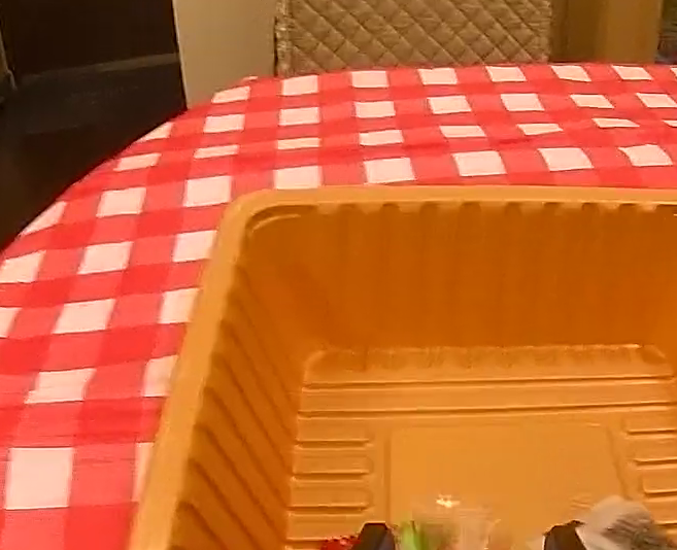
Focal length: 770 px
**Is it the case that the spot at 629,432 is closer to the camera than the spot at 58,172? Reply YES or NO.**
YES.

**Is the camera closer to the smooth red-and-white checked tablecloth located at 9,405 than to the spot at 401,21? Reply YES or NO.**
YES.

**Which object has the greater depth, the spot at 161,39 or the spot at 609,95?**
The spot at 161,39.

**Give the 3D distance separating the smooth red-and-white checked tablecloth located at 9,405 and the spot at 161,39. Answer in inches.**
112.3 inches.

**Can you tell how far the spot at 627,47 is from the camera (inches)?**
43.2 inches.

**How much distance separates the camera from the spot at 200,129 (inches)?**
21.5 inches.

